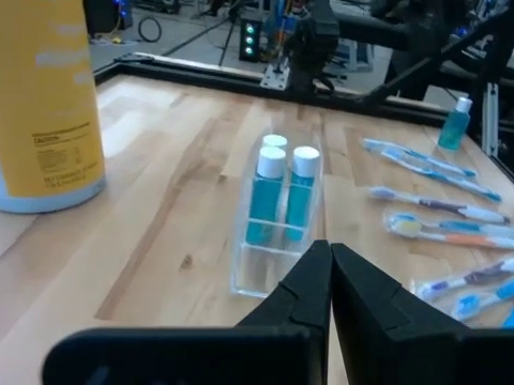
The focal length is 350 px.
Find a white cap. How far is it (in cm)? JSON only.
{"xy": [306, 154], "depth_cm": 30.8}
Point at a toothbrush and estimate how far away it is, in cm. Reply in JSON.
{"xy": [468, 212], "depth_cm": 45.5}
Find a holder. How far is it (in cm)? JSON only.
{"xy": [268, 251], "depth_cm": 33.8}
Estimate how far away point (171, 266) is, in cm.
30.4
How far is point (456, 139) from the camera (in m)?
0.642
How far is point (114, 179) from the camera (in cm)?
39.5
